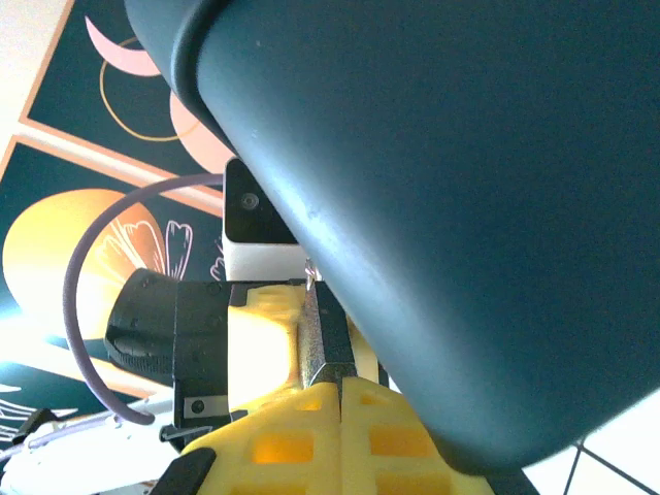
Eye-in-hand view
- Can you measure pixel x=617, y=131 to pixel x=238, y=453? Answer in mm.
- 67 mm
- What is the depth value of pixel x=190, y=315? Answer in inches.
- 7.4 in
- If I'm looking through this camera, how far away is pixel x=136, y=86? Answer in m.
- 0.702 m
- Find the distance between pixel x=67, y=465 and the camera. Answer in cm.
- 32.1 cm
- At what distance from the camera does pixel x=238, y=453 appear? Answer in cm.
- 6.2 cm
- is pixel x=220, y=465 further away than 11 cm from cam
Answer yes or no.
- no
